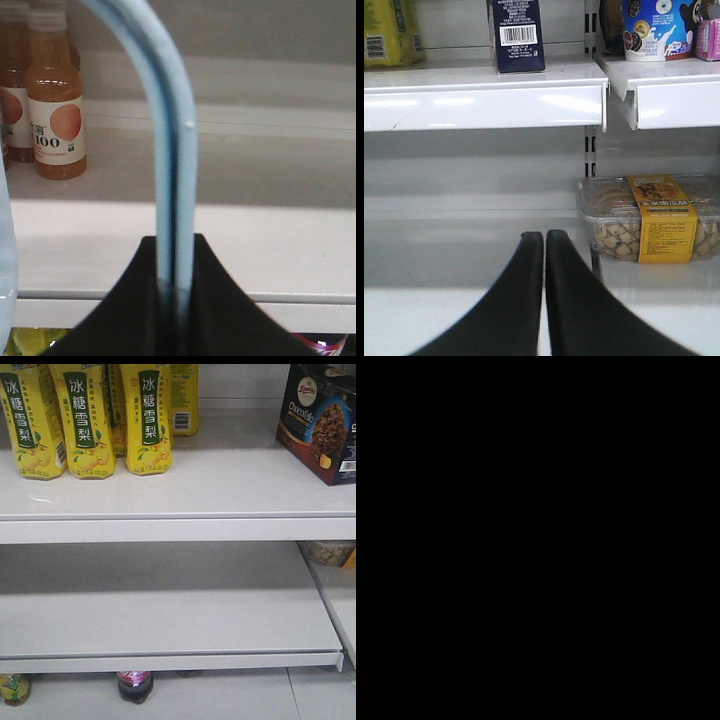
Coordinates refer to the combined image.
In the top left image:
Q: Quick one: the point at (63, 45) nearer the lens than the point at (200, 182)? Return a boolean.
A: True
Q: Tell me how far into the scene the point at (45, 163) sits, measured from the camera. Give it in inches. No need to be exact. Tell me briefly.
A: Around 19in.
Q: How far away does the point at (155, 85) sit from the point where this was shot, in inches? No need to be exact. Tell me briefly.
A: The point at (155, 85) sits about 3in away.
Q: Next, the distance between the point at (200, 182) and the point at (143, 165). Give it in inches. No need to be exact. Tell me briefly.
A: It comes to 3in.
